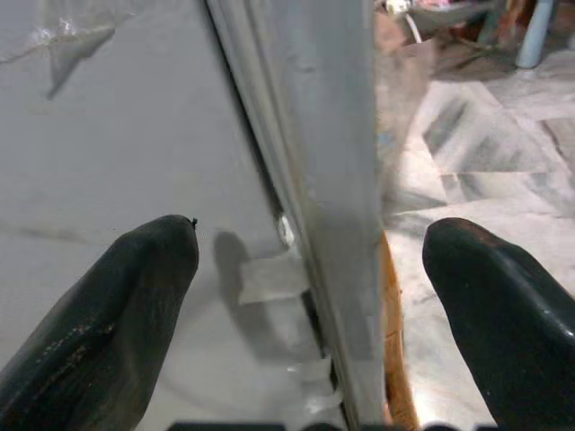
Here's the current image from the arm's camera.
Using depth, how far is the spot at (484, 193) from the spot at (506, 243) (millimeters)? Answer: 1033 millimeters
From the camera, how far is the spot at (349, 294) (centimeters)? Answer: 17.3 centimeters
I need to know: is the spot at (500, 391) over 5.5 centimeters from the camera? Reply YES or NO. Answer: YES
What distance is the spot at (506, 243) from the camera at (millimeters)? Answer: 76 millimeters
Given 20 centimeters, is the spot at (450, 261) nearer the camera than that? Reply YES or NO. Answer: YES
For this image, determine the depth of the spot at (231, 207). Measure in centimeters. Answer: 15.3 centimeters
